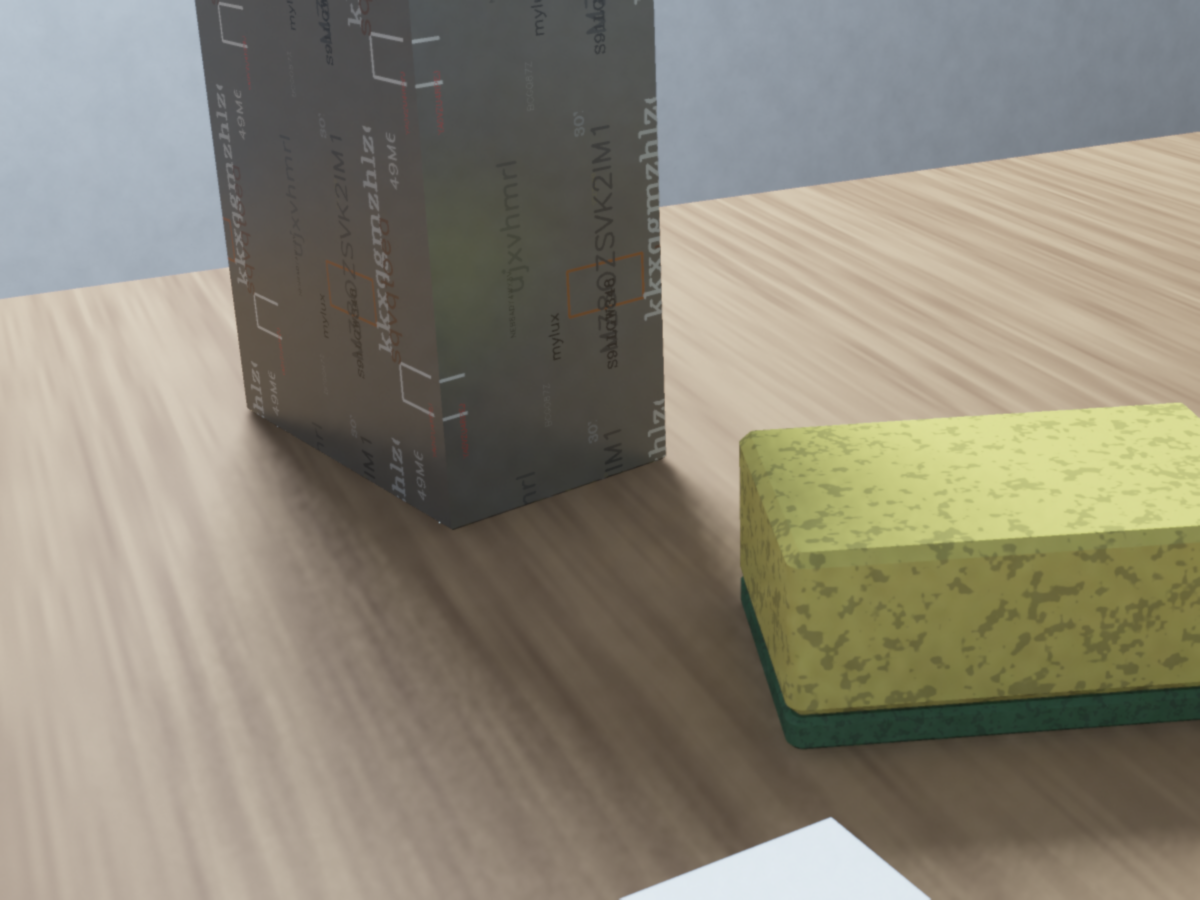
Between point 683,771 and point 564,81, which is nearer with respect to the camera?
point 683,771

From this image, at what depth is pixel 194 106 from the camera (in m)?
3.009

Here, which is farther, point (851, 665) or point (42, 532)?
point (42, 532)

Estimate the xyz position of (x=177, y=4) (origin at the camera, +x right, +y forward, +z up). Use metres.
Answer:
(-0.731, 2.938, 0.771)

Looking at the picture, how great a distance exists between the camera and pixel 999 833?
0.255m

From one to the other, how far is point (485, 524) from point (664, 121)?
3.294 meters

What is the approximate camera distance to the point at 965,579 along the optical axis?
267 millimetres

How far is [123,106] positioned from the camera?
294.0 centimetres

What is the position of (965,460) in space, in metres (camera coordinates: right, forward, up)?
(0.064, 0.296, -0.002)

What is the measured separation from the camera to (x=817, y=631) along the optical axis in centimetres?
26.9

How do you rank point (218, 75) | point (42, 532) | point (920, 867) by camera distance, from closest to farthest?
point (920, 867), point (42, 532), point (218, 75)

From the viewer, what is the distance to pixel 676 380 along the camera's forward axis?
44.2 cm

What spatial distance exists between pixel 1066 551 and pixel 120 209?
290.9cm

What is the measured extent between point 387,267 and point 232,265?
3.11 inches

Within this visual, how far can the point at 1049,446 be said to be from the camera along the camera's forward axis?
30.1cm

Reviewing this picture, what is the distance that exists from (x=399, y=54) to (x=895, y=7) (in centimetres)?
369.3

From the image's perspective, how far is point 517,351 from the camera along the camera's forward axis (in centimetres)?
35.8
